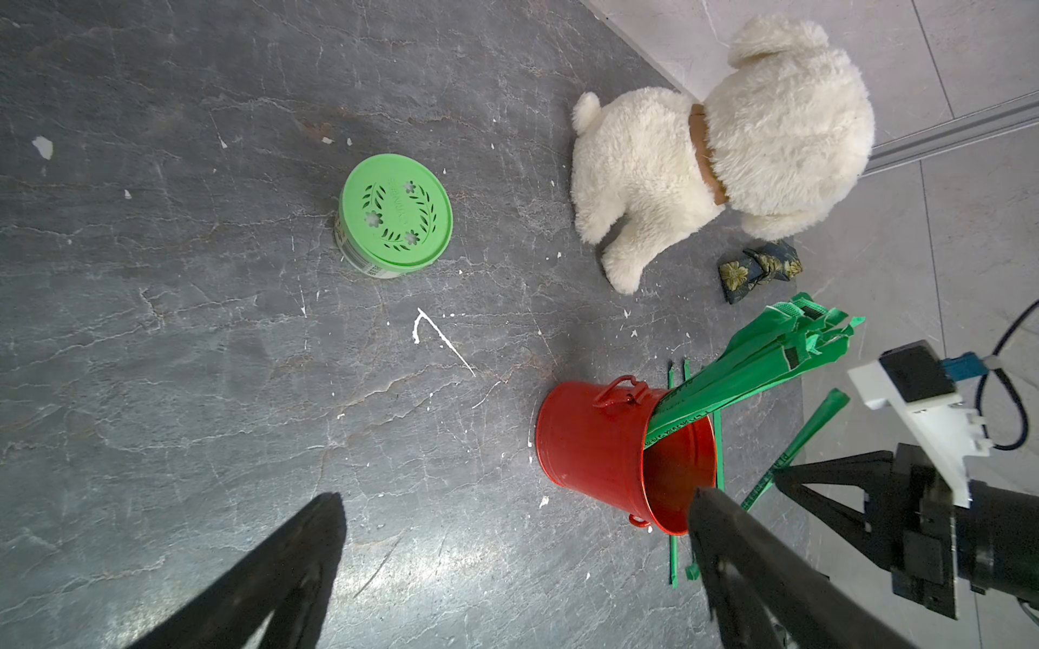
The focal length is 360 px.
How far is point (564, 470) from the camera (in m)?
0.30
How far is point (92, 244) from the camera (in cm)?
18.3
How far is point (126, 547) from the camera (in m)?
0.18
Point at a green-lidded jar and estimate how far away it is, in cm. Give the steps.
Location: (395, 224)
Endpoints: (339, 208), (452, 227)
Span in the image = sqrt((452 - 339)^2 + (227 - 208)^2) = 115 px
Real span ≈ 6.7 cm
Depth = focal length * real span / span in the image = 360 * 6.7 / 115 = 21.0 cm
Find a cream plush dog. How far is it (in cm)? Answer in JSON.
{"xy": [770, 150], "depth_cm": 26.9}
